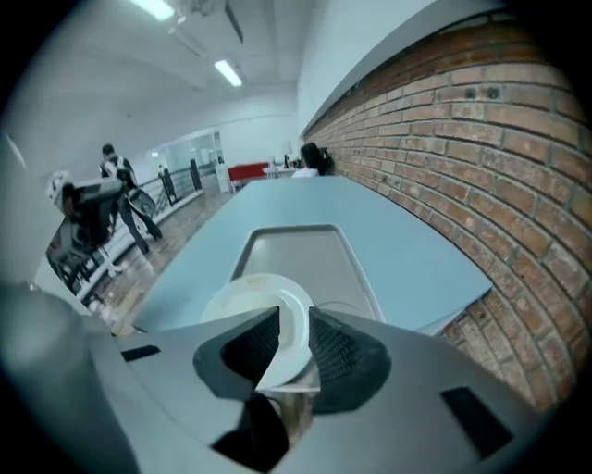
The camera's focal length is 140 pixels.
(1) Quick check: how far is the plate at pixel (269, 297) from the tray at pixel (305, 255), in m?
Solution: 0.119 m
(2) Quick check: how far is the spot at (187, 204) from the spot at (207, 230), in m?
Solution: 4.394 m
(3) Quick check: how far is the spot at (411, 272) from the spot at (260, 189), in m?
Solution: 0.862 m
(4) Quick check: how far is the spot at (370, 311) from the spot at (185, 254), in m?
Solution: 0.452 m
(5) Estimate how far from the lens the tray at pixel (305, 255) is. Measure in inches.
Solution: 11.3 in
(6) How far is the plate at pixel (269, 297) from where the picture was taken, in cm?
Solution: 20.2 cm
